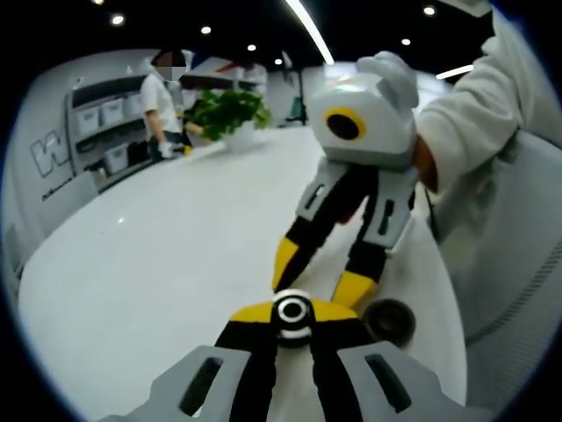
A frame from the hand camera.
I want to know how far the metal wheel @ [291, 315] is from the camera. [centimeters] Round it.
Close to 12 centimeters.
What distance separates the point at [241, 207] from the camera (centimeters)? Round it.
30 centimeters or so.
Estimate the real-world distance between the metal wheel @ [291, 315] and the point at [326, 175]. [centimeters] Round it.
The distance is about 12 centimeters.
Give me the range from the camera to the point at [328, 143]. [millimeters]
The point at [328, 143] sits about 134 millimeters away.
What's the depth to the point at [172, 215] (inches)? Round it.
It's 12 inches away.
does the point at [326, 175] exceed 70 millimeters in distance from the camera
Yes
